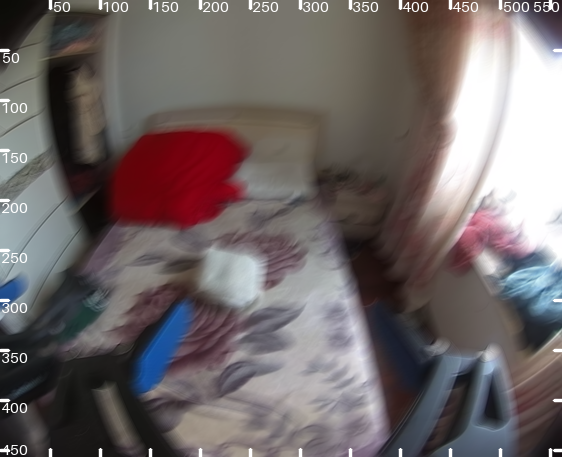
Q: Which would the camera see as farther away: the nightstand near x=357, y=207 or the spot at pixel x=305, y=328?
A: The nightstand near x=357, y=207.
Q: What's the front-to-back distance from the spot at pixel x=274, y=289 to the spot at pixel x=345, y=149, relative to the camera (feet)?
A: 2.8 ft.
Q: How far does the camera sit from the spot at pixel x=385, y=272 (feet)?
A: 6.0 ft.
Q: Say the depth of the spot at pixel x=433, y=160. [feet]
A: 4.2 ft.
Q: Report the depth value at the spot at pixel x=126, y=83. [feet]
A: 3.8 ft.
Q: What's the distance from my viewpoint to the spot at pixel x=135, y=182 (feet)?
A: 3.7 ft.
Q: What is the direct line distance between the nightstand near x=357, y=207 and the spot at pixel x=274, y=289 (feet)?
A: 3.7 ft.
